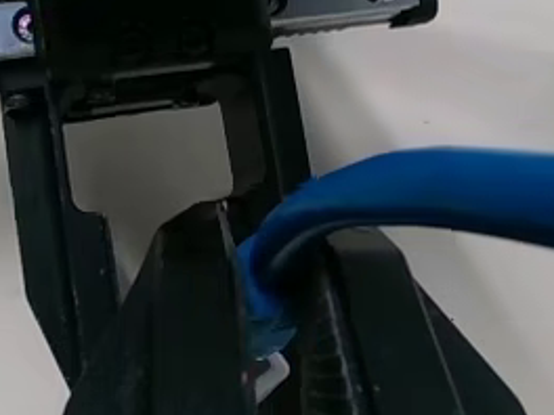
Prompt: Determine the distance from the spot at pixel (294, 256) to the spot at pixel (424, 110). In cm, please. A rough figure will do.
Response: That's roughly 14 centimeters.

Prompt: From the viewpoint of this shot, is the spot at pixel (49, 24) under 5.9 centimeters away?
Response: no

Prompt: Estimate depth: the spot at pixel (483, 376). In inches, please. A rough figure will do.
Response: The camera is 3 inches from the spot at pixel (483, 376).

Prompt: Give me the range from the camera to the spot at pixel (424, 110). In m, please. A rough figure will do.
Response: I'd say 0.22 meters.

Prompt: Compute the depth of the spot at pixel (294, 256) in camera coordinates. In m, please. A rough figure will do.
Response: 0.08 meters or so.

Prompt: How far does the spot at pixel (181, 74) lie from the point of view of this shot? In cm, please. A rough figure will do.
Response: Somewhere near 14 centimeters.

